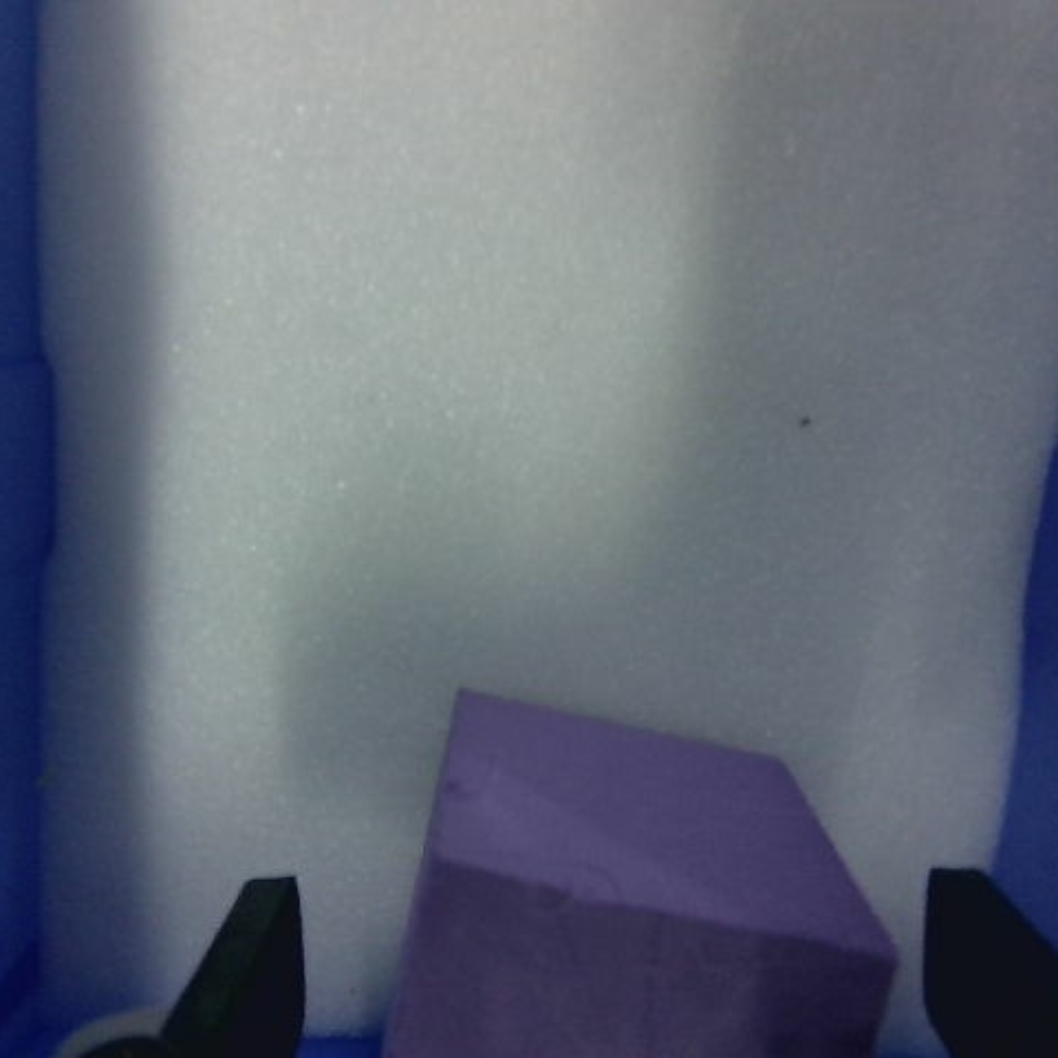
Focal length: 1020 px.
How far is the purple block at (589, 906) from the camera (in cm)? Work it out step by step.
True size ≈ 5.9 cm
Opposite edges: (420, 873), (893, 967)
Size in the image = √((893 − 420)² + (967 − 873)²) = 482 px
Distance from the camera = focal length × true size ÷ size in the image = 1020 × 5.9 ÷ 482 = 12.5 cm
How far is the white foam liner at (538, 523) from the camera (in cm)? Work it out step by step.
True size ≈ 16.6 cm
Opposite edges: (60, 523), (1034, 523)
Size in the image = 1034 − 60 = 974 px
Distance from the camera = focal length × true size ÷ size in the image = 1020 × 16.6 ÷ 974 = 17.4 cm
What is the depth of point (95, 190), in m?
0.16
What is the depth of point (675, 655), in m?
0.18
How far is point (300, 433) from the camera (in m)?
0.17
